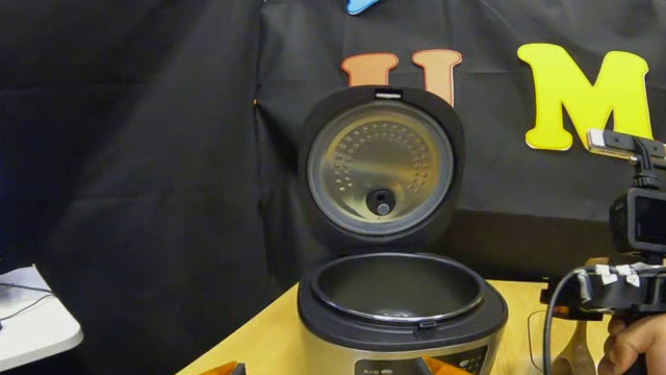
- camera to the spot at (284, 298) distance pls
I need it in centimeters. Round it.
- 65 cm.
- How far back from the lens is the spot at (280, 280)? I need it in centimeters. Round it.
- 96 cm.
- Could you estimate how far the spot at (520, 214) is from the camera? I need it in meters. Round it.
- 0.64 m.
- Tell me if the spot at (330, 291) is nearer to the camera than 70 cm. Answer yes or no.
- Yes.
